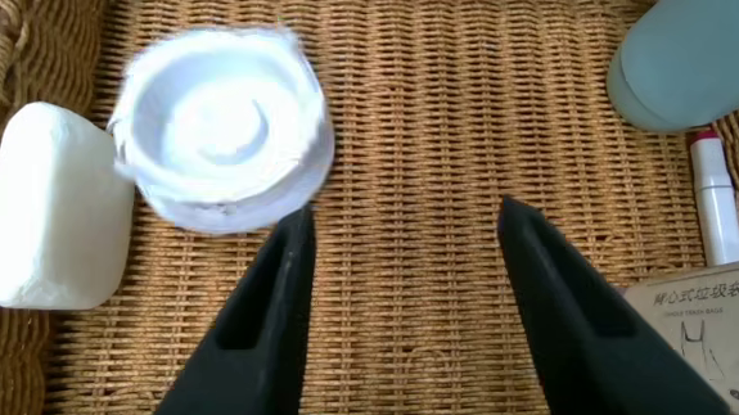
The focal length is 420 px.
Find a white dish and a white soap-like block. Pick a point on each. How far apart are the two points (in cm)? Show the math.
White dish: pixel (220, 122), depth ≈ 20.0 cm
White soap-like block: pixel (53, 204), depth ≈ 16.1 cm
Offset across the image ≈ 6.7 cm
Depth offset = 20.0 - 16.1 = 3.9 cm
Distance = √(offset across the image² + depth offset²) = √(6.7² + 3.9²) = 7.8 cm
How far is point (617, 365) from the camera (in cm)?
7.5
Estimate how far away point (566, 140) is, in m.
0.253
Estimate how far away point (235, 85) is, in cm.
20.9
